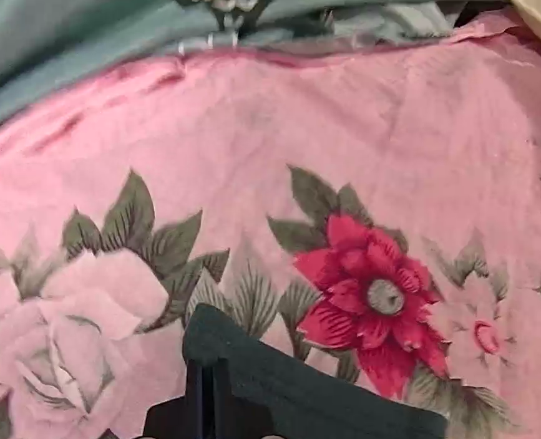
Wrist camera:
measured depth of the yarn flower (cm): no yarn flower in view
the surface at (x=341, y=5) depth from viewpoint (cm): 27.7
